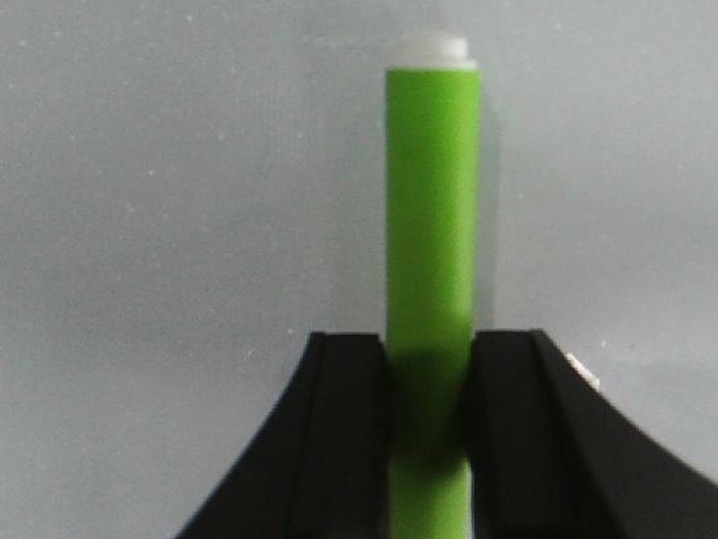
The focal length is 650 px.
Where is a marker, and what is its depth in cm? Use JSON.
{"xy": [431, 74], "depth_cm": 9.4}
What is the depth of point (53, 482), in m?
0.145
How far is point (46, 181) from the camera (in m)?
0.131
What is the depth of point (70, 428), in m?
0.143
